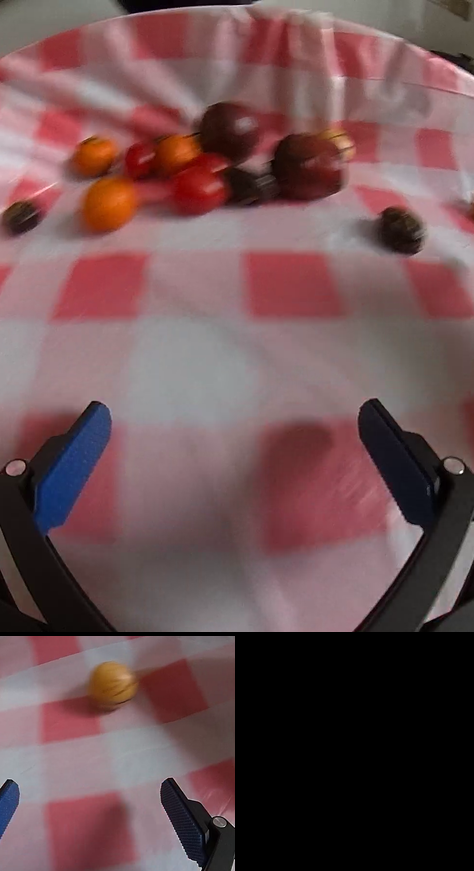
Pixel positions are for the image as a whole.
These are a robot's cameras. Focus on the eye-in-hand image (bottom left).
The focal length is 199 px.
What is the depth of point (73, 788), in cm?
15.4
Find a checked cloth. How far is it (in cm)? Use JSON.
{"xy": [90, 837], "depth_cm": 12.7}
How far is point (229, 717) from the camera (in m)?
0.158
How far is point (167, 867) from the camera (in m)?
0.108
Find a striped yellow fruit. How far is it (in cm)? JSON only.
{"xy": [113, 686], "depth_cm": 18.1}
